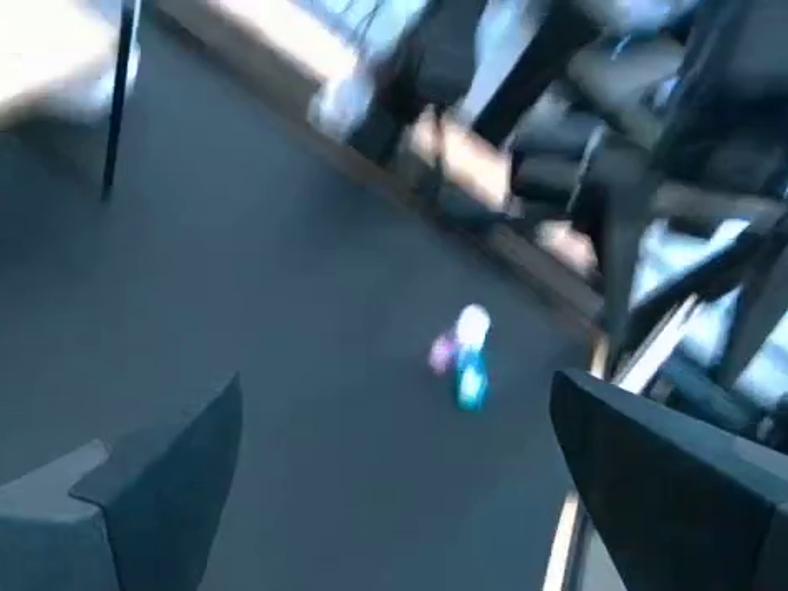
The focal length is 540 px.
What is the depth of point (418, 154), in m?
0.639
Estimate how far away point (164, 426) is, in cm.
7.7
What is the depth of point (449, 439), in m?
0.475
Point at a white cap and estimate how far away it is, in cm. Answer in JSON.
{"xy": [474, 321], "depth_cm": 47.8}
